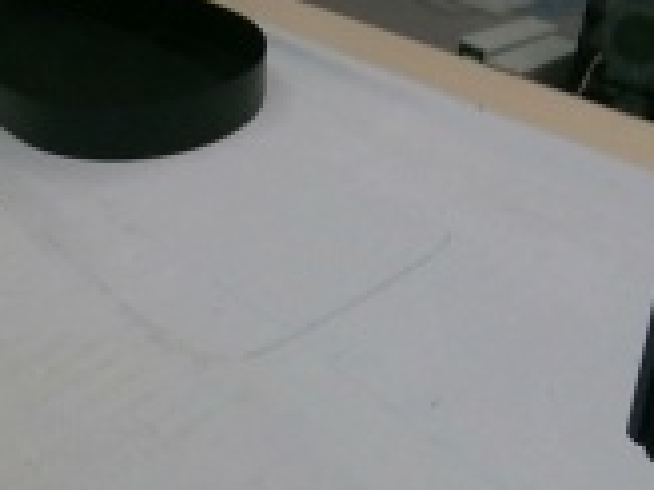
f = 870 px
is point (596, 440) nearer to camera compared to point (85, 280)
Answer yes or no.
Answer: Yes
From where this photo was taken, how far away is point (448, 185), in centimeters? Roughly is fine. Digits only.
Answer: 42
Tell me the distance from the viewpoint to point (416, 65). Answer in centimeters. Roughly is fine. Digits only.
Answer: 57
